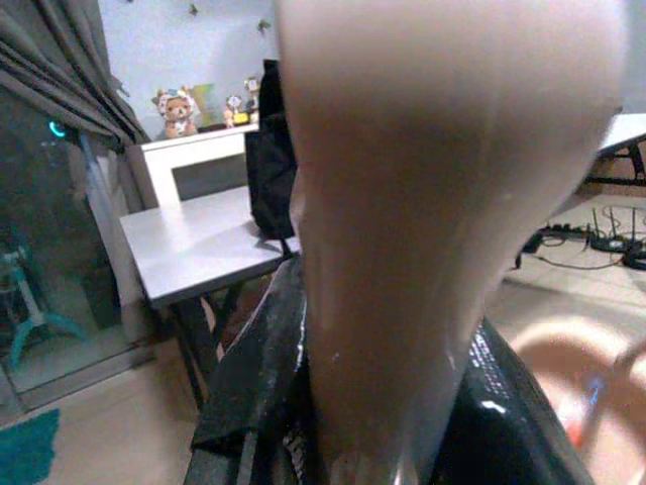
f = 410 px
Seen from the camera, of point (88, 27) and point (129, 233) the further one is point (88, 27).
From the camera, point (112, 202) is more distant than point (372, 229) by 120.5cm.
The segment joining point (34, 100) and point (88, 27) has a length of 25.0cm.
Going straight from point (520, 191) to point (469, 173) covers 0.9cm.
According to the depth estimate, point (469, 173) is 5.5cm from the camera.
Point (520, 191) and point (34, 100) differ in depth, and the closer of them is point (520, 191).
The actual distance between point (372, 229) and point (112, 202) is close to 138.4cm.
